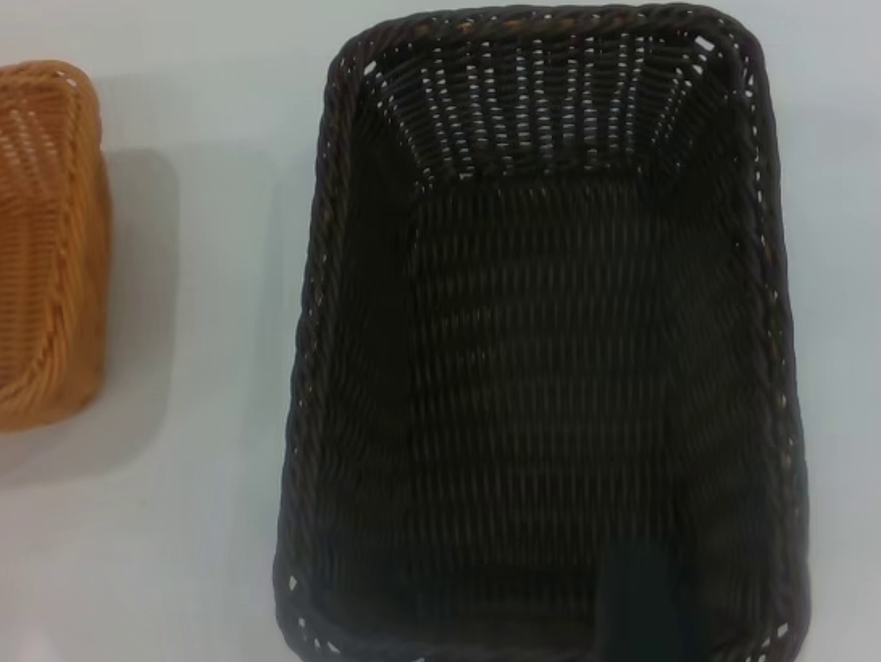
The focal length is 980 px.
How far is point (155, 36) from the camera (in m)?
0.640
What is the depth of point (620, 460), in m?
0.463
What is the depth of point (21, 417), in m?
0.495
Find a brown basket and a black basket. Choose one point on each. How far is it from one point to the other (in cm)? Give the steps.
Brown basket: pixel (23, 178), depth ~ 57.2 cm
Black basket: pixel (542, 367), depth ~ 48.6 cm
Gap across the image ~ 31.1 cm
Depth gap = 57.2 - 48.6 = 8.6 cm
Distance = sqrt(gap across the image**2 + depth gap**2) = sqrt(31.1**2 + 8.6**2) = 32.3 cm
